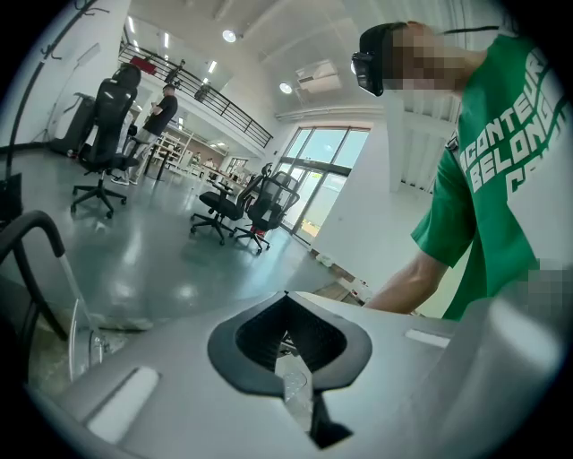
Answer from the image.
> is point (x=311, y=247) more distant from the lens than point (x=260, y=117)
no
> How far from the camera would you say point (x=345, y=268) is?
3.00 m
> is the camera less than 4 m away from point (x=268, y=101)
no
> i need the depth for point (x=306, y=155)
4.93 m
